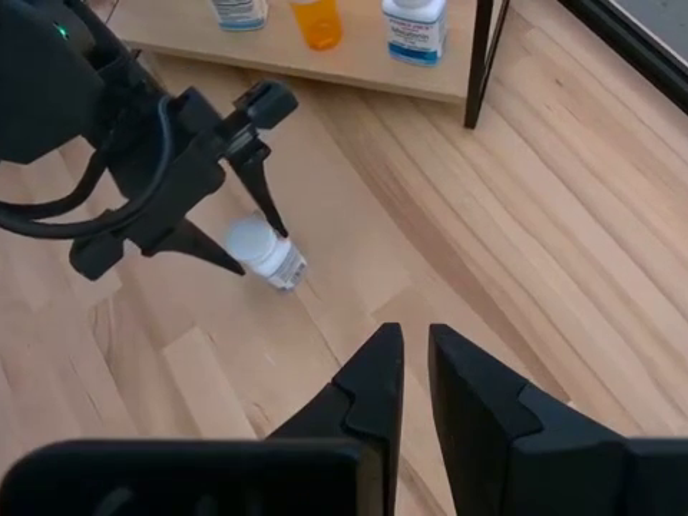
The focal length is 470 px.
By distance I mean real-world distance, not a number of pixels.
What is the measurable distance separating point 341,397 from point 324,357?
0.344 meters

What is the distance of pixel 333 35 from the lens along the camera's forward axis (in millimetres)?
437

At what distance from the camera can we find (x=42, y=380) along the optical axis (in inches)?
17.91

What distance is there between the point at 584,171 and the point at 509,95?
0.343 ft

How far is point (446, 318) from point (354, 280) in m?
0.088

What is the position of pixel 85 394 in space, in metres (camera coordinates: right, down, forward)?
(-0.237, 0.126, 0.442)

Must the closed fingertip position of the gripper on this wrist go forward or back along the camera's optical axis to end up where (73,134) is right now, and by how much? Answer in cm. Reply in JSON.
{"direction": "forward", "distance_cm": 11.4}

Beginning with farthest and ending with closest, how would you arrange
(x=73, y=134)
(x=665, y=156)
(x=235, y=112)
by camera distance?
(x=665, y=156), (x=235, y=112), (x=73, y=134)

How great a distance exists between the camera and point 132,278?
1.535ft

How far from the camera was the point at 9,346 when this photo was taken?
1.552ft

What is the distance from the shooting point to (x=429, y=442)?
0.370 metres

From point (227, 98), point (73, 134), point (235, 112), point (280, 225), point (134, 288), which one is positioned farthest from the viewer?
point (227, 98)

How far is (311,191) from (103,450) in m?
0.428

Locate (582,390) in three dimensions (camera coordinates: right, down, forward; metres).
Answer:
(0.191, 0.106, 0.358)

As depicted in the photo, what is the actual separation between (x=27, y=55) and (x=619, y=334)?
1.373ft

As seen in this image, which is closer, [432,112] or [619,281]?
[619,281]

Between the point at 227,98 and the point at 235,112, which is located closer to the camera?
the point at 235,112

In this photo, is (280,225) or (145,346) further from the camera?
(145,346)

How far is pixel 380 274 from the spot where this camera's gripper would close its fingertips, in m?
0.311

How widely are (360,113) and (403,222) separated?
127 mm

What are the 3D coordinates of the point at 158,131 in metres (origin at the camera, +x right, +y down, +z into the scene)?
(-0.105, -0.072, 0.272)

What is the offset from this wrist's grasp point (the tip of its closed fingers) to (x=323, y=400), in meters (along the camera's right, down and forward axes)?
(-0.021, 0.002, -0.039)

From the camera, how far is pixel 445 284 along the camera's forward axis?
0.405 m

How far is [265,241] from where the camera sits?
1.187 feet

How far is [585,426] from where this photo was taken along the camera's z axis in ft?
0.196

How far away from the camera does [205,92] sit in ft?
1.698

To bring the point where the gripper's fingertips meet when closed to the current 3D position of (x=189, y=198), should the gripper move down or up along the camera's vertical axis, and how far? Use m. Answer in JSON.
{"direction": "up", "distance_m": 0.053}
